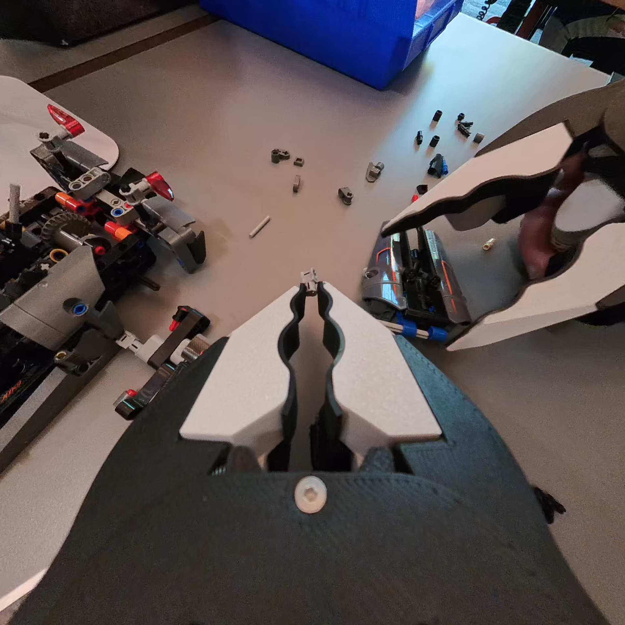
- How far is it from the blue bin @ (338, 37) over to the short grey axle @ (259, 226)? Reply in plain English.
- Straight-line distance, the blue bin @ (338, 37) to the short grey axle @ (259, 226): 25.5 cm.
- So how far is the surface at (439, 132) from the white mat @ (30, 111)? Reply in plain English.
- The segment joining the surface at (439, 132) and the white mat @ (30, 111) has a length of 38.3 cm.
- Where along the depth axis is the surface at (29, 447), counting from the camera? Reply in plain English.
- From the lens, the surface at (29, 447) is about 13.2 cm away.
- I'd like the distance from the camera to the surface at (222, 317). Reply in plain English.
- The distance between the lens and the surface at (222, 317) is 17.2 cm.
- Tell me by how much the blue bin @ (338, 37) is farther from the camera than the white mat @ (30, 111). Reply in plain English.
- Behind the white mat @ (30, 111), at a greater camera distance, sits the blue bin @ (338, 37), by 6.2 cm.
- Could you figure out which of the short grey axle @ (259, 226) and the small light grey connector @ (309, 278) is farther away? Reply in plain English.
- Of the short grey axle @ (259, 226) and the small light grey connector @ (309, 278), the one farther from the camera is the short grey axle.
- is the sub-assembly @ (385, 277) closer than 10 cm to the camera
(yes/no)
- no
